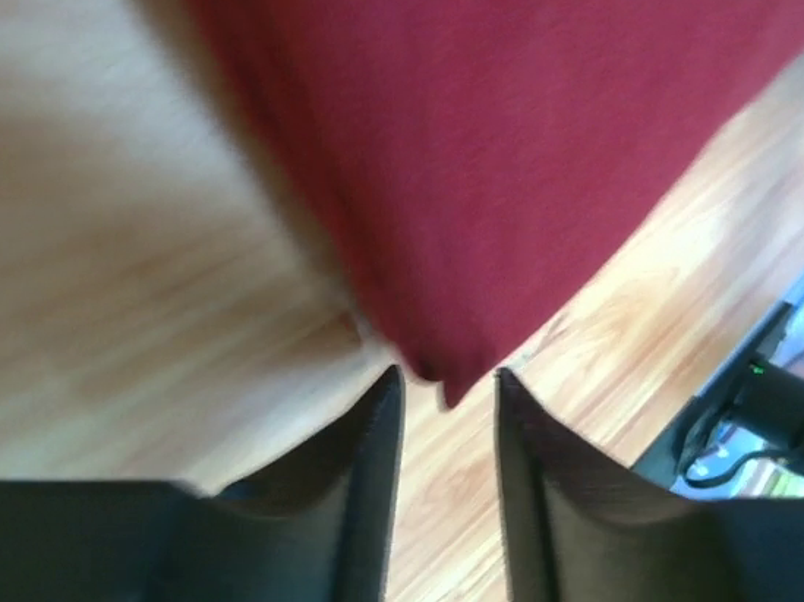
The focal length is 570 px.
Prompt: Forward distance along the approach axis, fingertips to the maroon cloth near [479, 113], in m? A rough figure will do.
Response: Ignoring sideways offset, the maroon cloth near [479, 113] is ahead of the fingertips along the approach axis by 0.04 m.

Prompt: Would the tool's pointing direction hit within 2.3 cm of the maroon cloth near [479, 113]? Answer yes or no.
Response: No.

